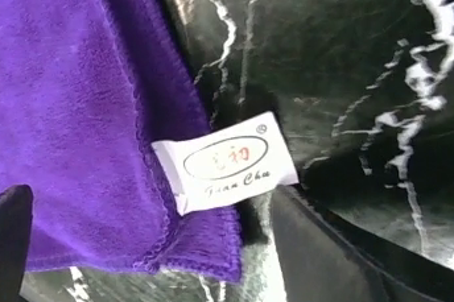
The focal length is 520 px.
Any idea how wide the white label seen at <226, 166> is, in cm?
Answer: It measures about 2.2 centimetres.
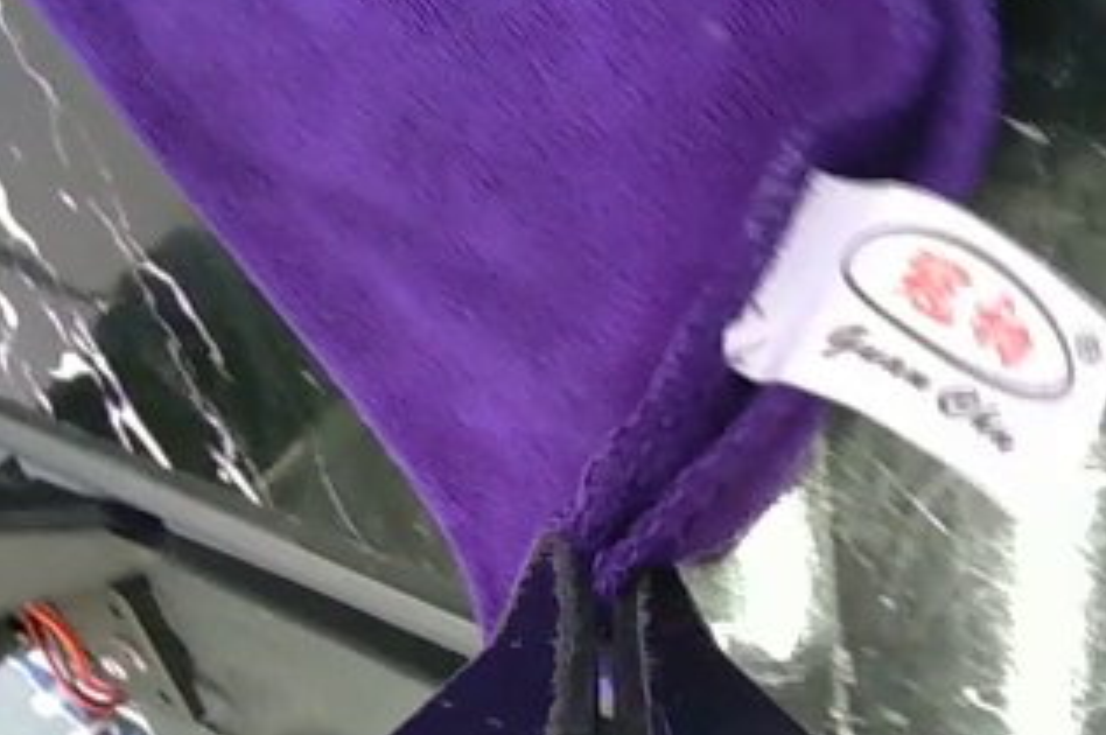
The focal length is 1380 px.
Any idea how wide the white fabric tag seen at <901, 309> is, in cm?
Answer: It measures about 2.1 centimetres.
